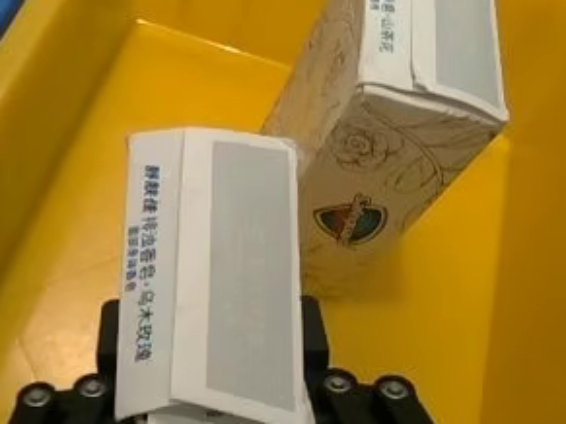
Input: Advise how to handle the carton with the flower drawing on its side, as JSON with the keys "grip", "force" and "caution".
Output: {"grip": "hold it by two opposite flat sides", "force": "gentle to moderate", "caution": "avoid crushing the carton or catching its top flap"}
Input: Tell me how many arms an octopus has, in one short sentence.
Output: An octopus has eight arms.
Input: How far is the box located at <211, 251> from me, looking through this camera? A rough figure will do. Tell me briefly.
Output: The box located at <211, 251> sits 0.14m from the camera.
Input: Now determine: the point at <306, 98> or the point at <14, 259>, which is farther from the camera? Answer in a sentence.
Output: Comparing the point at <14, 259> and the point at <306, 98>, the more distant object is the point at <14, 259>.
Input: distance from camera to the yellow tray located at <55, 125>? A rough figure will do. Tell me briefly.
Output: The yellow tray located at <55, 125> sits 0.24m from the camera.
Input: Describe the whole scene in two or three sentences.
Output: Two small cartons with white and grey tops and blue Chinese text stand in a yellow plastic container. One is between the black fingers of a gripper, and the other is behind it, showing a floral line drawing and a colourful emblem on its side.
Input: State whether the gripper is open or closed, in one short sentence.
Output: The gripper is partly open, with its fingers on either side of a carton.
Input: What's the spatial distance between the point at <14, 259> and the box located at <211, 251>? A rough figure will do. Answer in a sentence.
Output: The box located at <211, 251> lies at a distance from the point at <14, 259> of about 0.12m.
